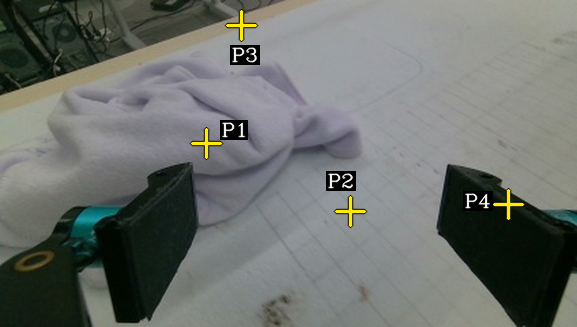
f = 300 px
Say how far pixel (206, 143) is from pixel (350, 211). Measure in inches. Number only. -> 5
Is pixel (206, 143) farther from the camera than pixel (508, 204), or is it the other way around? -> pixel (206, 143)
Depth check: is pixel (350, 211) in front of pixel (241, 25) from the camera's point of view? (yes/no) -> Yes.
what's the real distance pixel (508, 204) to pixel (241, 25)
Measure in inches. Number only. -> 17
